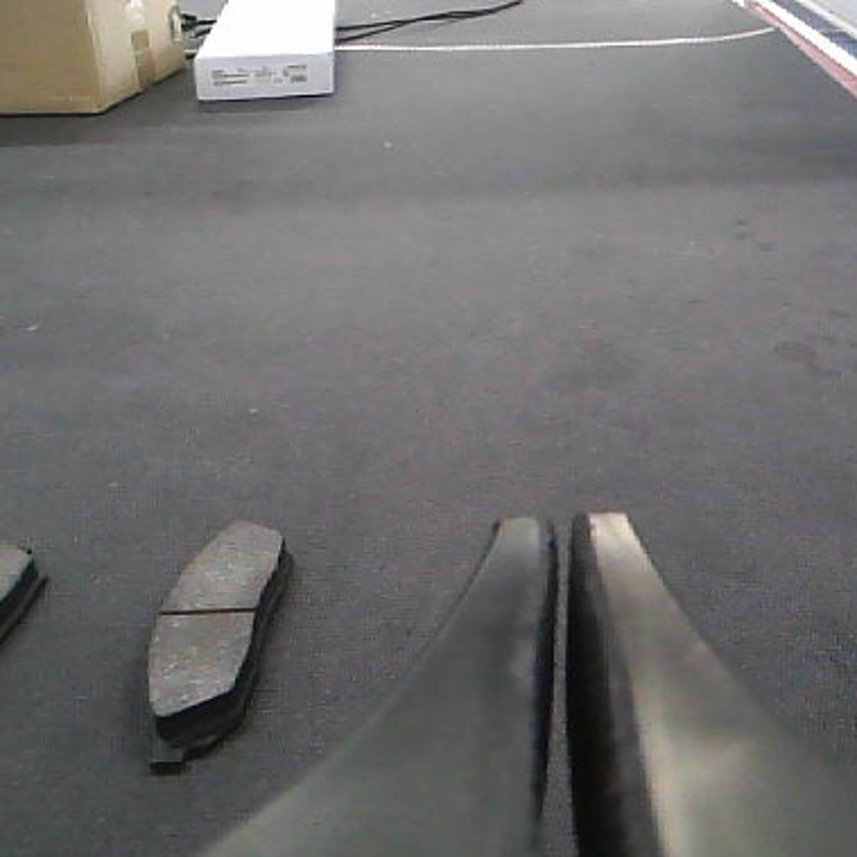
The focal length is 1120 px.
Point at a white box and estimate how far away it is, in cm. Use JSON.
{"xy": [272, 39], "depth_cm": 127.8}
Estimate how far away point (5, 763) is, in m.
0.354
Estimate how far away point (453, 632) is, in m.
0.096
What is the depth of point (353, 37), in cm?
156.2
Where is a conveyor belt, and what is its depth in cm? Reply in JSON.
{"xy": [437, 299], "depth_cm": 68.0}
